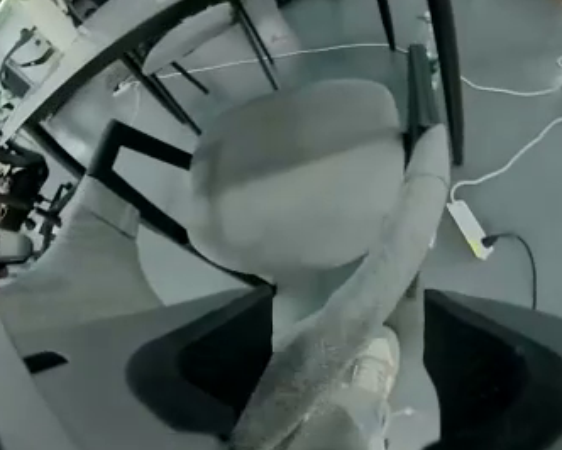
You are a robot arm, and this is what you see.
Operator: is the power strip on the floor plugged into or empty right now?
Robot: It has a black plug in it, at the end nearest the black cable.
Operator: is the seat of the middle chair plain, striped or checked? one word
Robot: Plain
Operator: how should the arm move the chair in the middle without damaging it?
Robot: Grip it by a rigid part of the frame and pull slowly, keeping its legs clear of the cables on the floor.
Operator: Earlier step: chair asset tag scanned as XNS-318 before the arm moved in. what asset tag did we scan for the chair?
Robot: XNS-318
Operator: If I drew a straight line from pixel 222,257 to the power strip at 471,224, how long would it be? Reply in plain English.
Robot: Pixel 222,257 and the power strip at 471,224 sit about 65.4 centimeters from each other.
